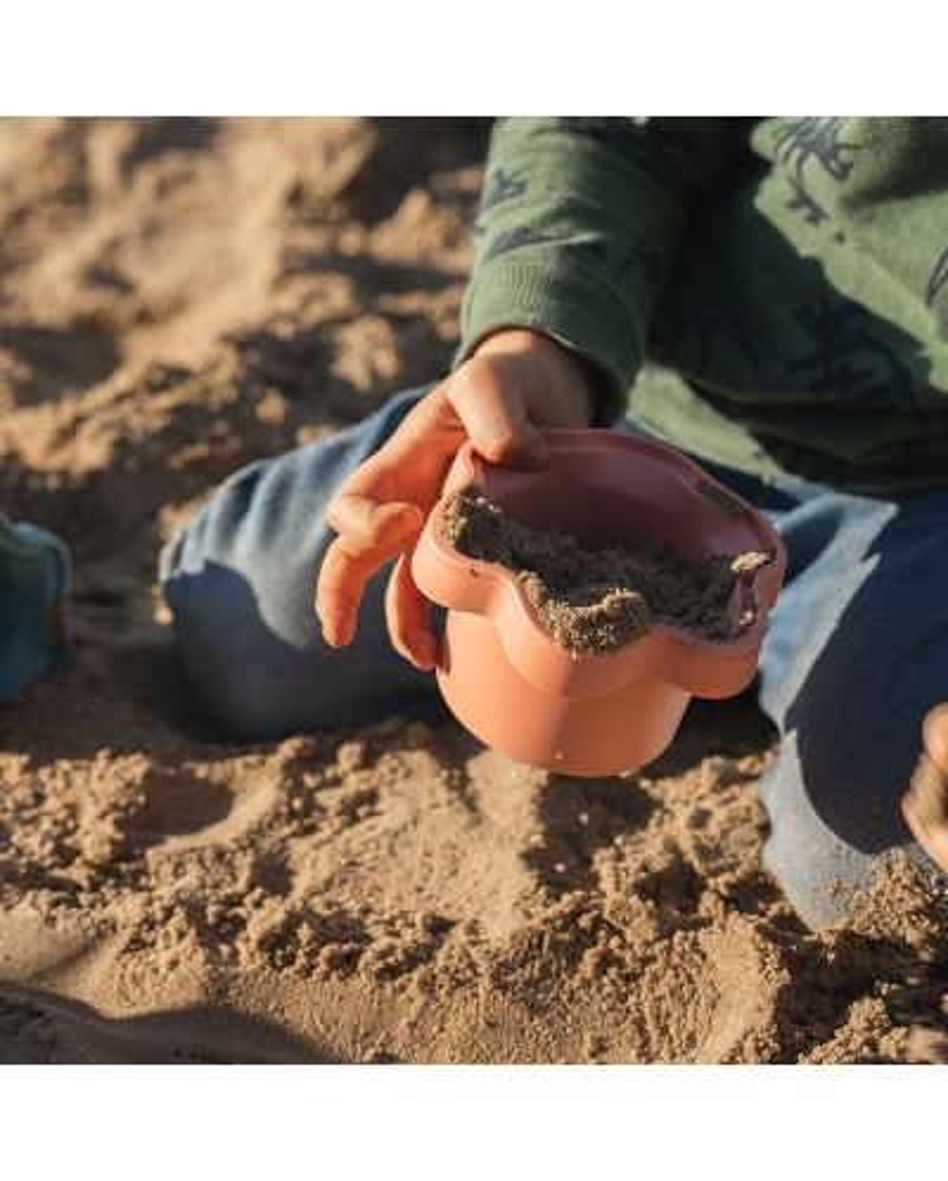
- For the surface at [750, 307] and the orange stacking cup @ [532, 660], whose distance to the camera is larger? Format: JSON
- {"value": "surface at [750, 307]"}
- Of the two, the surface at [740, 964] and the surface at [216, 672], which is closest to the camera? Format: JSON
- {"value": "surface at [740, 964]"}
- Give me the depth of the surface at [382, 961]. In millimeters, please. Format: JSON
- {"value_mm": 634}
- Let me check the distance from the orange stacking cup @ [532, 660] to the surface at [216, 672]. In millimeters, please. Format: JSON
- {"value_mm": 202}
